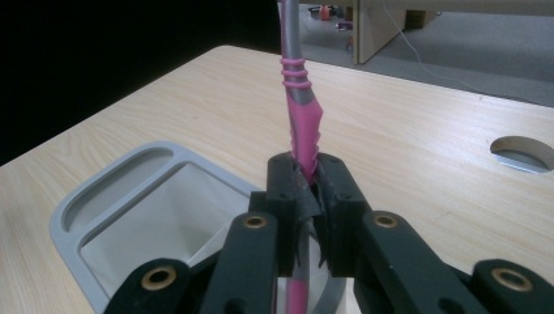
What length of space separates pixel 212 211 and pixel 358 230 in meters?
0.143

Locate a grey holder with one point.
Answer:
(97, 216)

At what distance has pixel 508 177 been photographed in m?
0.243

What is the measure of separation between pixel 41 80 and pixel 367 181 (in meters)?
0.661

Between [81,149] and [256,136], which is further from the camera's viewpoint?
[81,149]

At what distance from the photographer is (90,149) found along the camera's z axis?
400 mm

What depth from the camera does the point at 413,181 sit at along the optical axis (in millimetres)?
258

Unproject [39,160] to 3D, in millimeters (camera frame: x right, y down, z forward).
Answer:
(-338, 3, 403)

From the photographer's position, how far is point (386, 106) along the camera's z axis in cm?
34.5

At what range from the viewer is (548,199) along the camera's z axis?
22.3 cm

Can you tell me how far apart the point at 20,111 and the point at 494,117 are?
2.583 ft

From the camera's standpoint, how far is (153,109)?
0.449m

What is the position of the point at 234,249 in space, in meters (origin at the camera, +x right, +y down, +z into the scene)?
(-0.009, 0.020, 0.062)

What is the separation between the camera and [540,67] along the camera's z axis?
1.371 metres

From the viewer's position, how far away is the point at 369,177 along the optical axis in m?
0.271

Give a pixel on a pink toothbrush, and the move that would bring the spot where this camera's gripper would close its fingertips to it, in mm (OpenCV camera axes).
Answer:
[302, 124], offset (0, -20, -12)

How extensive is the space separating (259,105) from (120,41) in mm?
463

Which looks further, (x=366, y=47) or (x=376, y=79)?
(x=366, y=47)
